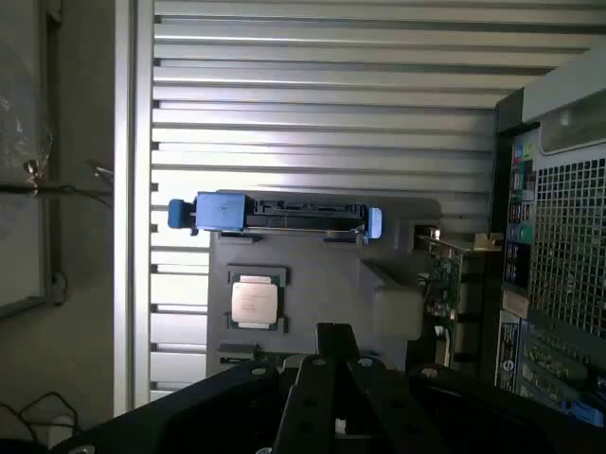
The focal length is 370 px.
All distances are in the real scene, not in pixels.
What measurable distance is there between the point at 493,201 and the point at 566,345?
130mm

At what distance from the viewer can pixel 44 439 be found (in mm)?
1245

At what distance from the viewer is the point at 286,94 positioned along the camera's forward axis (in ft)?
1.163

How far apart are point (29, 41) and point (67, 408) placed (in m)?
1.158

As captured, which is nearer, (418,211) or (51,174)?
(418,211)

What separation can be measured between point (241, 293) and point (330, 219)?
16.9 cm

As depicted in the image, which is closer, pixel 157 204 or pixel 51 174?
pixel 157 204

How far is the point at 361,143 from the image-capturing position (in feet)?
1.166

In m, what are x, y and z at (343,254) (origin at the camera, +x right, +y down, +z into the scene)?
(0.039, 0.022, 0.354)

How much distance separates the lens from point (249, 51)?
1.159 feet

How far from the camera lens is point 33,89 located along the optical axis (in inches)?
41.84

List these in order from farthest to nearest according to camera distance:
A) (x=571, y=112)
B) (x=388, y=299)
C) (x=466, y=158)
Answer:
(x=466, y=158) → (x=571, y=112) → (x=388, y=299)

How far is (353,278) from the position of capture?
13.93 inches

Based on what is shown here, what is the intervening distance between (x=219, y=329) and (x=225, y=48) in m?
0.269

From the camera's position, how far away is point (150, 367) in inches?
14.70

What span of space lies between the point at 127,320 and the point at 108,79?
3.483 feet

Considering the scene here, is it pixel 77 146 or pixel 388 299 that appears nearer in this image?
pixel 388 299

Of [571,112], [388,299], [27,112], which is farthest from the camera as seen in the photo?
[27,112]

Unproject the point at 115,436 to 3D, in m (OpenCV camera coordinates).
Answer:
(-0.038, 0.042, 0.075)

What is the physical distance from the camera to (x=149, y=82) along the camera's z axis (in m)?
0.357

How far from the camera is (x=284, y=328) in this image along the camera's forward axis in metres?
0.351

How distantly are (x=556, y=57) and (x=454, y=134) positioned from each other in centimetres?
11.8

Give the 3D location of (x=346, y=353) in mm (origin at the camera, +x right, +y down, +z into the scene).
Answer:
(15, 41, 124)
